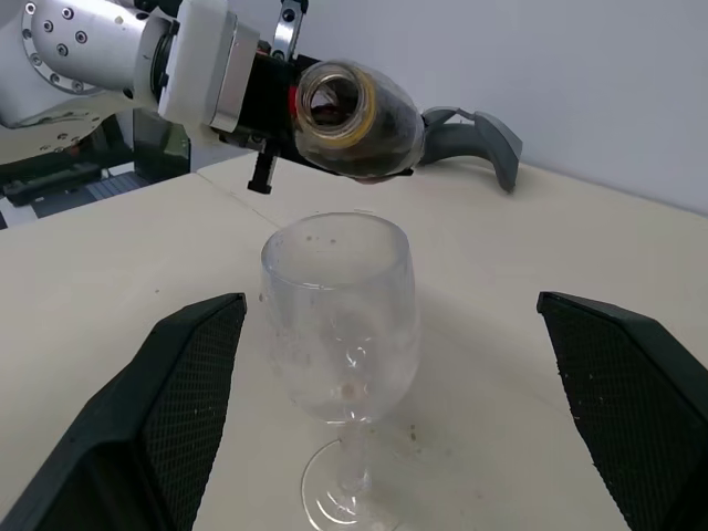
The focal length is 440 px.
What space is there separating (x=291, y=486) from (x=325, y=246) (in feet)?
0.546

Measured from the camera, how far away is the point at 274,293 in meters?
0.164

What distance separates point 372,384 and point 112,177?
102.6cm

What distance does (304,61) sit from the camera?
0.208m

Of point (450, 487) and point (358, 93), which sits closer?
point (358, 93)

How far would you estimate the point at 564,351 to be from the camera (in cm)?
9.3

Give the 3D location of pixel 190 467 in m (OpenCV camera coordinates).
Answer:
(-0.026, 0.033, 0.070)

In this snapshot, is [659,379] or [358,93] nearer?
[659,379]

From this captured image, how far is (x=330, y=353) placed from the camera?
0.167 metres

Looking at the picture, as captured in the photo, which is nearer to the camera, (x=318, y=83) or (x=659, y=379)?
(x=659, y=379)

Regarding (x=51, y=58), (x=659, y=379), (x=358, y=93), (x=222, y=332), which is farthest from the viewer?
(x=51, y=58)

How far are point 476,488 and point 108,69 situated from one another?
1.015 ft

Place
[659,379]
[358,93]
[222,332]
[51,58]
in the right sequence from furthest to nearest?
[51,58]
[358,93]
[222,332]
[659,379]

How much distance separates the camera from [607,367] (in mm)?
77

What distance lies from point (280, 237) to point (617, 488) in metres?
0.143

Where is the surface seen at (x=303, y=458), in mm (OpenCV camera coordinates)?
(-30, 127, 281)

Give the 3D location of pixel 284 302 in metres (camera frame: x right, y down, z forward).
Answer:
(-0.024, 0.014, 0.161)

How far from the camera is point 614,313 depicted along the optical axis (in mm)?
79

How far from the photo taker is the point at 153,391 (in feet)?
0.202

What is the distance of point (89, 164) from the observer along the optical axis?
39.81 inches

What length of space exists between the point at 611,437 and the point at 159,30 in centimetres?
23.6

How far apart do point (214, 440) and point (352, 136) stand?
4.82 inches

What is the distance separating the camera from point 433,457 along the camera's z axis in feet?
0.914
